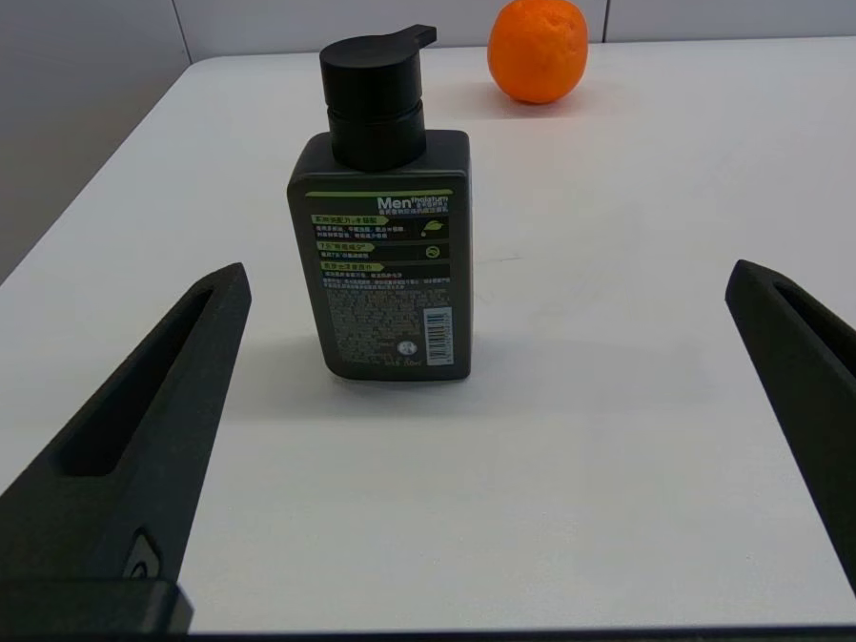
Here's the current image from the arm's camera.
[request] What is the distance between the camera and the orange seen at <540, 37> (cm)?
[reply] Its depth is about 43.4 cm.
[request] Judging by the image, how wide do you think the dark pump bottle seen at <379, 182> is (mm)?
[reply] Around 63 mm across.
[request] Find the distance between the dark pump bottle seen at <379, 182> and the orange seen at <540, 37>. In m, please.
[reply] Best guess: 0.285 m.
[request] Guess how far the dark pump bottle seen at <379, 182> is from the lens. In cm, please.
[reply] The depth is 20.7 cm.
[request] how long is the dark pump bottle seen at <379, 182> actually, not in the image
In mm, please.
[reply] close to 137 mm
